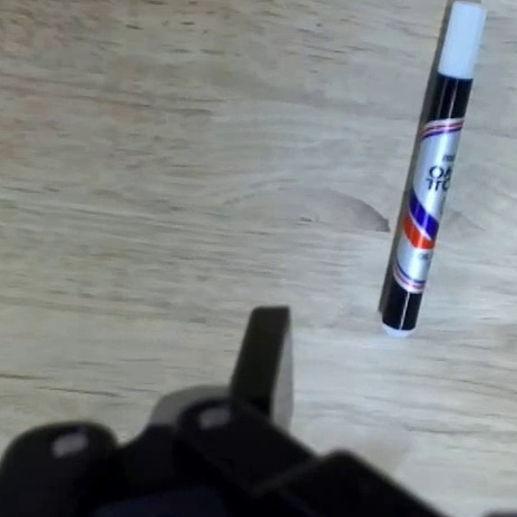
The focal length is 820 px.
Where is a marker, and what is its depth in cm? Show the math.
Location: (449, 89)
Opposite edges: (394, 334), (468, 2)
Apparent size = √((468 − 394)² + (334 − 2)²) = 340 px
Physical size ≈ 14.6 cm
Depth = focal length × physical size ÷ apparent size = 820 × 14.6 ÷ 340 = 35.2 cm
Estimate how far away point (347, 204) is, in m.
0.357
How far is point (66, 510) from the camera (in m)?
0.095
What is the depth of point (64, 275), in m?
0.364
